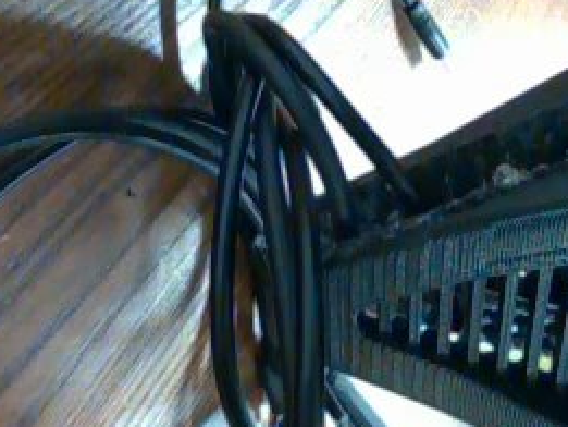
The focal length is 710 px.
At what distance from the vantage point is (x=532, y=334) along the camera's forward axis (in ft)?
0.362

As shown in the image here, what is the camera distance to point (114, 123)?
137mm

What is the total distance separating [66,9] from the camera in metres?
0.135

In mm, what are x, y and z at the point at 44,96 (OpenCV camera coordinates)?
(-44, -21, 132)

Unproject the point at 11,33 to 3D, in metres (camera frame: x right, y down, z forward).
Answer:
(-0.048, -0.031, 0.126)

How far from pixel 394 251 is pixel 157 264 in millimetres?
67

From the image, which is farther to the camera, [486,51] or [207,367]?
[486,51]

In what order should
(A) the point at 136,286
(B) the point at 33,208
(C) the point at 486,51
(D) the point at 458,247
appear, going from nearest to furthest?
(D) the point at 458,247 < (B) the point at 33,208 < (A) the point at 136,286 < (C) the point at 486,51

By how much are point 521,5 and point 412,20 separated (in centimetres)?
11.4

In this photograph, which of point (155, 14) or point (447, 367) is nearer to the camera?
point (447, 367)

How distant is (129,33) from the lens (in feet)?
0.481

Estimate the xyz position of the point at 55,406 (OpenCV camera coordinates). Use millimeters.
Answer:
(-44, 38, 139)

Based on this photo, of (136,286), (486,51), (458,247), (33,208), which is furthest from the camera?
(486,51)

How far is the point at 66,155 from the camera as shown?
137mm

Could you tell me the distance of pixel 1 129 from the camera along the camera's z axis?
12.3 centimetres

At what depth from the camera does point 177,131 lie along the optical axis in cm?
14.5

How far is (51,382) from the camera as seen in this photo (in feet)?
0.452

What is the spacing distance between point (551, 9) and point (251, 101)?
11.76 inches

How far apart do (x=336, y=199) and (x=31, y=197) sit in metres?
0.057

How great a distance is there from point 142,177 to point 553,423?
94 mm

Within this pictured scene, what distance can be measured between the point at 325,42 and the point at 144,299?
92mm

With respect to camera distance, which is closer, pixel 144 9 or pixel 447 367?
pixel 447 367

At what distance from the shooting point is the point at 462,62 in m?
0.277
